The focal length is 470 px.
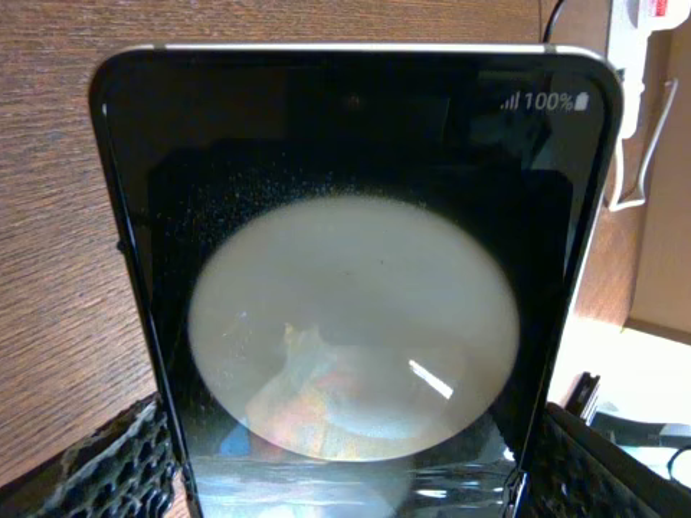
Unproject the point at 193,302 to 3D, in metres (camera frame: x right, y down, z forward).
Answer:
(-0.026, 0.008, 0.083)

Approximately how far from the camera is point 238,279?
0.08 metres

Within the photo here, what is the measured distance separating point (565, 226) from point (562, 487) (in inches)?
1.88

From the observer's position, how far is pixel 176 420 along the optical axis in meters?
0.09

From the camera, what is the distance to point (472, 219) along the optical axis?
0.07 metres

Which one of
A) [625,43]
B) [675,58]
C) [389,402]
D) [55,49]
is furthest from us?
[675,58]

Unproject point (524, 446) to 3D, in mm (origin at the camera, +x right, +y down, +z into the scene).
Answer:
(36, 37, 91)

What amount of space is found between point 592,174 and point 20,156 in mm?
119

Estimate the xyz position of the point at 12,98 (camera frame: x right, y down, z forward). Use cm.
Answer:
(-7.4, -3.6, 10.6)

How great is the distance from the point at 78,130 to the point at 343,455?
0.10 metres

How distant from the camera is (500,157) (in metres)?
0.07

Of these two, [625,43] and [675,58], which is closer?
[625,43]

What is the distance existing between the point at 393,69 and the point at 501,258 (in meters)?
0.03

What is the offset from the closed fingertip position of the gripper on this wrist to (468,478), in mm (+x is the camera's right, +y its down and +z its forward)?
(23, 11, 0)

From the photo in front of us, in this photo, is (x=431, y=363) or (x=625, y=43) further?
(x=625, y=43)

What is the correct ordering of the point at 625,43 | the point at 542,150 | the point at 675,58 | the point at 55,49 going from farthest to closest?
the point at 675,58 → the point at 625,43 → the point at 55,49 → the point at 542,150

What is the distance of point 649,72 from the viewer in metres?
0.62

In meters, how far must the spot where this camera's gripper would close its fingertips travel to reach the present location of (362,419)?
0.006

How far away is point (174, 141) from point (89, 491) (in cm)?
5.1

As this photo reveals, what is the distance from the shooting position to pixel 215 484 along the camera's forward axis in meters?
0.10

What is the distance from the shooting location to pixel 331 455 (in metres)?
0.09

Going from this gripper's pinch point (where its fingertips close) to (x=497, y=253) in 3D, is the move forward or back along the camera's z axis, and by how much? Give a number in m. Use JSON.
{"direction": "back", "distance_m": 0.020}

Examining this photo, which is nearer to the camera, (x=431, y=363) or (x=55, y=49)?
(x=431, y=363)

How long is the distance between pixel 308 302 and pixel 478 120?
4.1 centimetres

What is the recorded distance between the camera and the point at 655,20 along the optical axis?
41.5 cm

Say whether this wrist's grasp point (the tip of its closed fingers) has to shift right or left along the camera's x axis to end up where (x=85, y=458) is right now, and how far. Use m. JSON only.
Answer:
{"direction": "left", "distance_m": 0.039}

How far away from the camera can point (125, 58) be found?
2.62 inches
